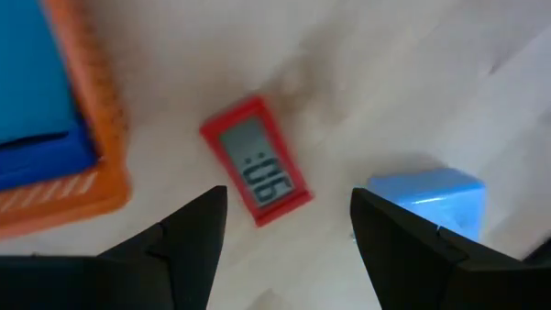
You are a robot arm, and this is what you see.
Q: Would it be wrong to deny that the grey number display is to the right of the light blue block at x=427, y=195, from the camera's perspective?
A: no
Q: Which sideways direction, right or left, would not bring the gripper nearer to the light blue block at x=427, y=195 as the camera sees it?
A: left
